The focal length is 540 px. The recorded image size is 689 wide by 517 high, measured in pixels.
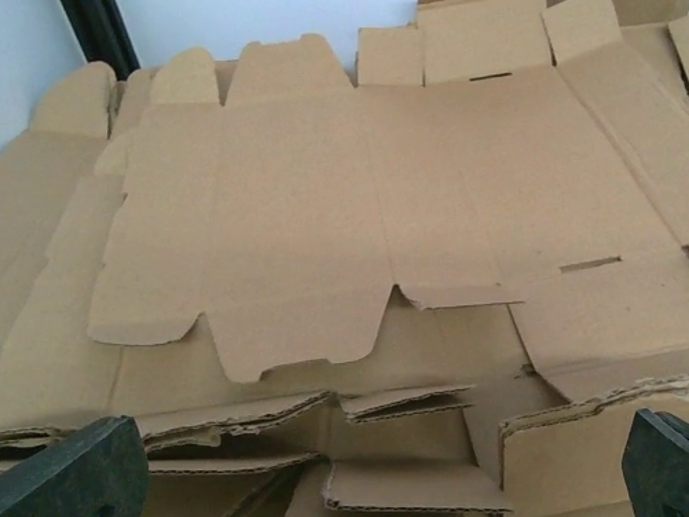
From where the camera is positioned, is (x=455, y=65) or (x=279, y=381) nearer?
(x=279, y=381)

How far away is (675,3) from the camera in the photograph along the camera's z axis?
36.2 centimetres

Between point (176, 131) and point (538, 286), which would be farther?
point (176, 131)

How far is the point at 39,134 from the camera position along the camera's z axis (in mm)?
402

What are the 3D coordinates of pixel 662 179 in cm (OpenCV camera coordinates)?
(16.8, -4.2, 27.2)

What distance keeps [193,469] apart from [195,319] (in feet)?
0.309

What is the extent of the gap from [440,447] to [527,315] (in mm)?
72

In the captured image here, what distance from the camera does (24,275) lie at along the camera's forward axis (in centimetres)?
28.7

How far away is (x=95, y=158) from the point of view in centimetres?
37.4

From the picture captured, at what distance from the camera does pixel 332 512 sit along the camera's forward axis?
0.543ft

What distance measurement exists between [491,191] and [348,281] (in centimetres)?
9.9

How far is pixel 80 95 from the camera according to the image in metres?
0.404

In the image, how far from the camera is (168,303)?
25.1cm

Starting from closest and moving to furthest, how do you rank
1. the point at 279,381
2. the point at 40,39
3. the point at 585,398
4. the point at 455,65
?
the point at 585,398 → the point at 279,381 → the point at 455,65 → the point at 40,39

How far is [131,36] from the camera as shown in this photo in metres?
0.466

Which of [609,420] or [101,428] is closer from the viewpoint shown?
[101,428]

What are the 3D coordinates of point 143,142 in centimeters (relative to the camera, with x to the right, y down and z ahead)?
(-12.2, -7.1, 33.5)

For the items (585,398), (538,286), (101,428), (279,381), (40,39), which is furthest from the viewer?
(40,39)

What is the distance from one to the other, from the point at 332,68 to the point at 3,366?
258 millimetres

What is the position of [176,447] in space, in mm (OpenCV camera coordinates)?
(-55, 62, 180)

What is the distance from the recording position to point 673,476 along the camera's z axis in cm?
7.7

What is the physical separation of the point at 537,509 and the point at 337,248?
145 millimetres

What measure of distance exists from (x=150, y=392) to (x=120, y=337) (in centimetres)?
3.1
